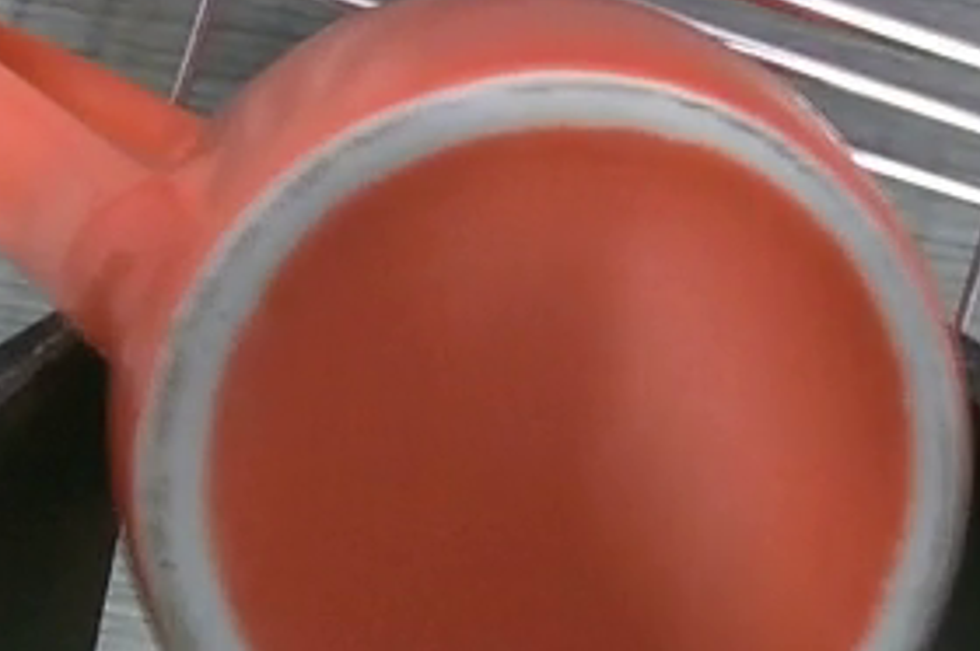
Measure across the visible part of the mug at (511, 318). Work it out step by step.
Physical size ≈ 5.8 cm
Endpoints: (126, 530), (838, 140)
Size in pixels = √((838 - 126)² + (530 - 140)²) = 812 px
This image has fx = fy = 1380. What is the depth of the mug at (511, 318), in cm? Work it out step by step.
Depth = focal length × physical size / size in pixels = 1380 × 5.8 / 812 = 9.9 cm
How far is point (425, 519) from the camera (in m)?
0.10
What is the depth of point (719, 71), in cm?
10.3
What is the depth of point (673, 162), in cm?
9.8
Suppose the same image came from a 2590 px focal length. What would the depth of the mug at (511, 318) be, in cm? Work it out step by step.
Depth = focal length × physical size / size in pixels = 2590 × 5.8 / 812 = 18.5 cm
